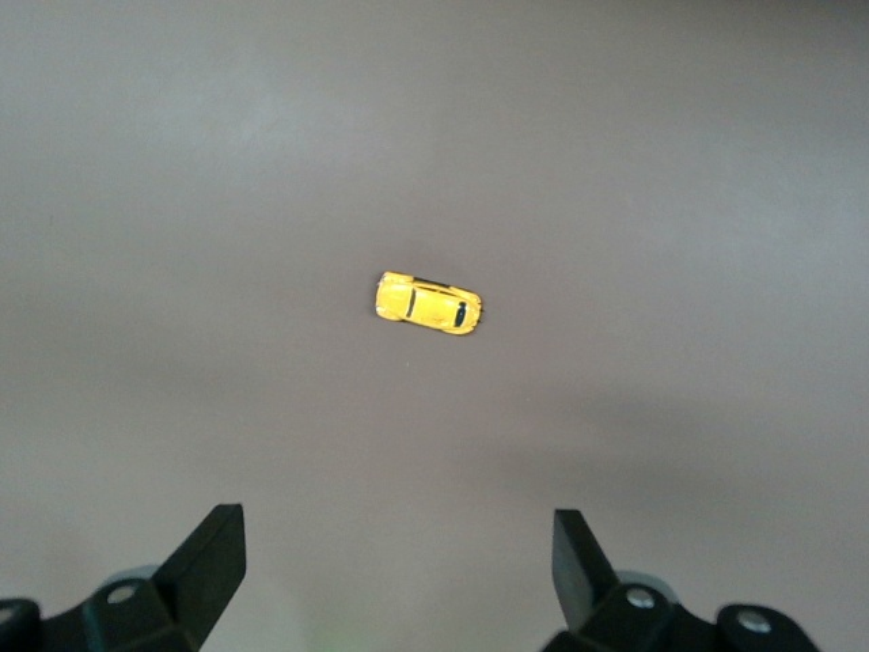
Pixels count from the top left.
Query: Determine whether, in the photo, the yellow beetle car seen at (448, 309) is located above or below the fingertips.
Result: Above.
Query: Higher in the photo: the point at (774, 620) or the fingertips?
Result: The fingertips.
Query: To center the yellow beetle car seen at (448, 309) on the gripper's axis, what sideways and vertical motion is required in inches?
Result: 1.0 inches right and 1.5 inches up.
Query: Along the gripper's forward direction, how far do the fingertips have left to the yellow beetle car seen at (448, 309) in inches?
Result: 14.1 inches.
